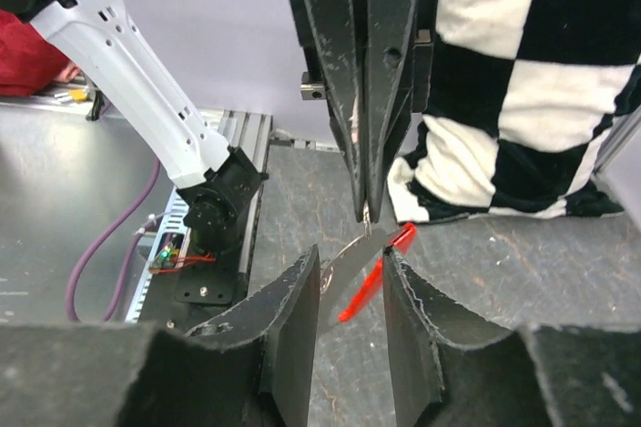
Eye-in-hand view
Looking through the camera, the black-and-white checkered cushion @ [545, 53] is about 470 millimeters away.
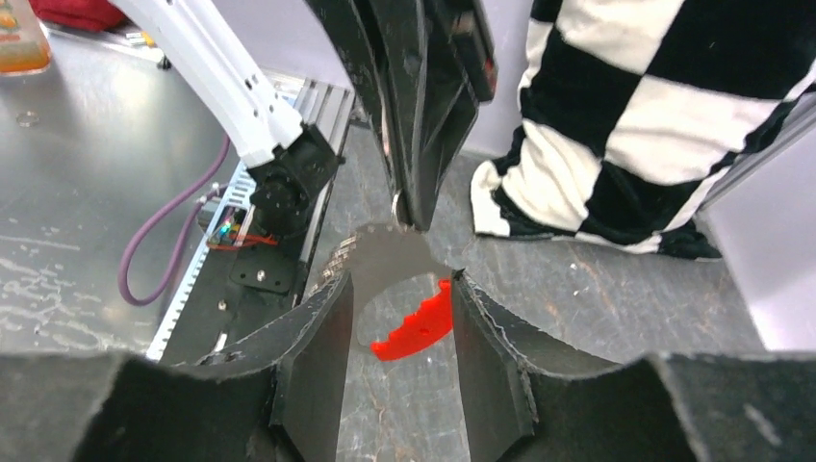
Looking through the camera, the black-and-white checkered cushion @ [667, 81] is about 443 millimeters away.
